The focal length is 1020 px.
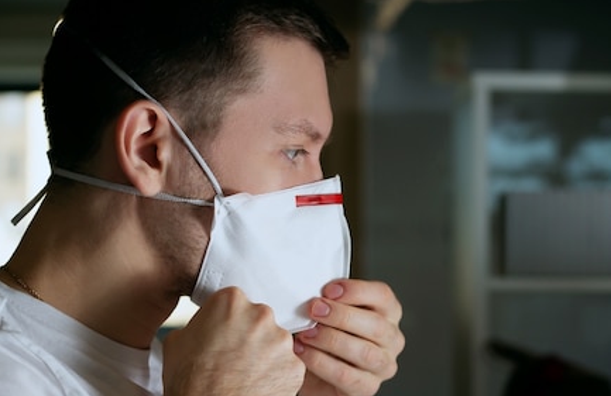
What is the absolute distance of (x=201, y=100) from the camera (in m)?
1.00

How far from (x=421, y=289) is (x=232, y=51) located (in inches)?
110

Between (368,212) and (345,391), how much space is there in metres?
2.64

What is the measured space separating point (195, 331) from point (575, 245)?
229cm

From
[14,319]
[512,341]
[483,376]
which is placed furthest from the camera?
[512,341]

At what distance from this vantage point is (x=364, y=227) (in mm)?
3692

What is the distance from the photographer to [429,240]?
3.72m

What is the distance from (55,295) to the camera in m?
0.96

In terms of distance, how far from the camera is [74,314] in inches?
37.8

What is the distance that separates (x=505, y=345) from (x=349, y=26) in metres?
1.30

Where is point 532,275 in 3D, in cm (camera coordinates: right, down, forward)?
(67, 23, 300)

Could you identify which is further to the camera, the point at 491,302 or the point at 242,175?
the point at 491,302

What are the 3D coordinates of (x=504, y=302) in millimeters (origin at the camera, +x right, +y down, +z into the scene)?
(726, 381, 3718)

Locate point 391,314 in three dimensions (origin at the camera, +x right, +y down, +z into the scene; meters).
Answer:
(0.09, 0.12, 1.06)

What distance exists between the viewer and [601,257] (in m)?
3.00

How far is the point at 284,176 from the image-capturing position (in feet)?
3.34

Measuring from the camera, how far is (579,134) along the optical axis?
3.76m

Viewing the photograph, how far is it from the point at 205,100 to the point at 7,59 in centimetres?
342

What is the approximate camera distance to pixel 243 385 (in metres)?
0.87

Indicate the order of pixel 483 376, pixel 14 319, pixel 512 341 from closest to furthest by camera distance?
pixel 14 319, pixel 483 376, pixel 512 341

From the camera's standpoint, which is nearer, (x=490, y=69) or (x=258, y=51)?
(x=258, y=51)

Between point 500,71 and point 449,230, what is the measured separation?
625mm
